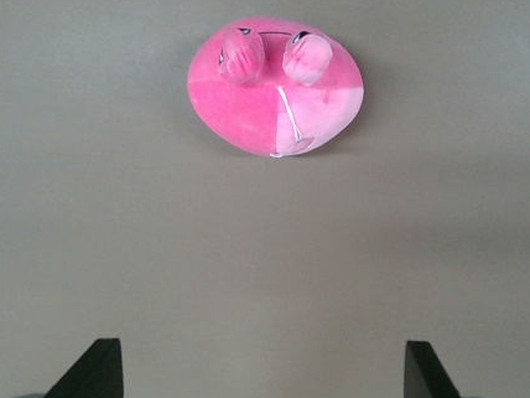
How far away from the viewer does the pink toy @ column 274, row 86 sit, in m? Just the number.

0.459

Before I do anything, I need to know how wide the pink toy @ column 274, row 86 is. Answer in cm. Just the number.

16.8

